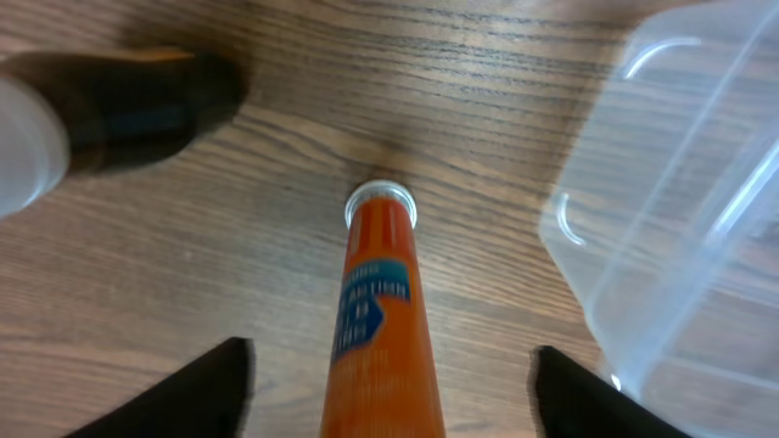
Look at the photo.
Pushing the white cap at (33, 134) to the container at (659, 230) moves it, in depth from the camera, farther
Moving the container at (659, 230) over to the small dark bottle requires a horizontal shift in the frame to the left.
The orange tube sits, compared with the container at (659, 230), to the left in the photo.
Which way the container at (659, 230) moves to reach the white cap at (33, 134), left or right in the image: left.
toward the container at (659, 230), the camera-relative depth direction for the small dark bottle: farther
